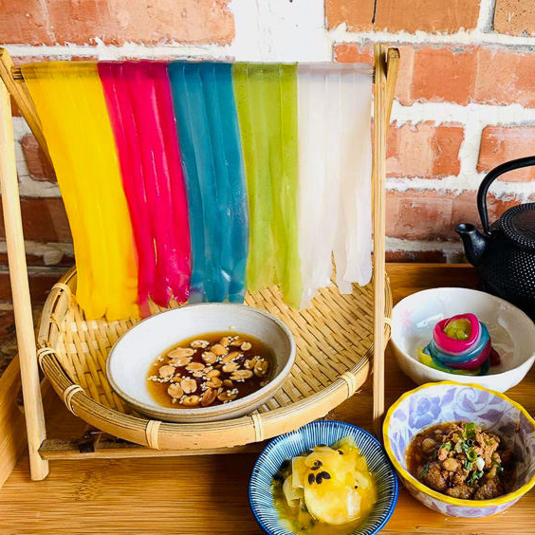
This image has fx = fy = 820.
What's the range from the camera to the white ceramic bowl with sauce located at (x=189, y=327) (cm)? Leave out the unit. 64.3
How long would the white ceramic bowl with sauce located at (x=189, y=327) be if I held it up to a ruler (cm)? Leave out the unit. 14.1
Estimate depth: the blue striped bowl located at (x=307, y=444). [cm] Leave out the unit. 57.6
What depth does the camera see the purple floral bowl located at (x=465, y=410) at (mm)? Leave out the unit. 604
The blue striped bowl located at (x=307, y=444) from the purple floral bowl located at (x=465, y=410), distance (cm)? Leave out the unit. 12.0
